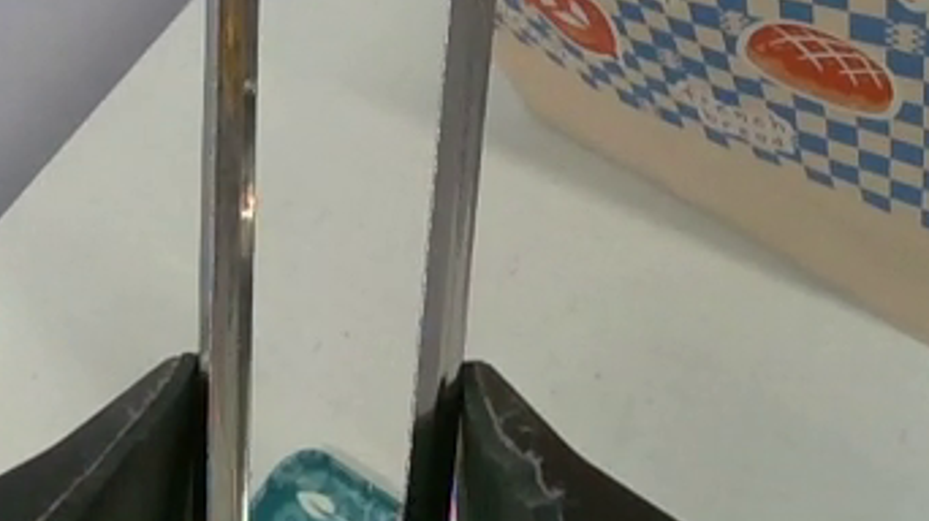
**After going 3 inches forward, am I still short of the bag at x=862, y=6? Write 1 for yes and 0 for no.**
1

**Checking alignment with the bag at x=862, y=6: does the arm go left or right? Tell me briefly.**
Right, judging by the image.

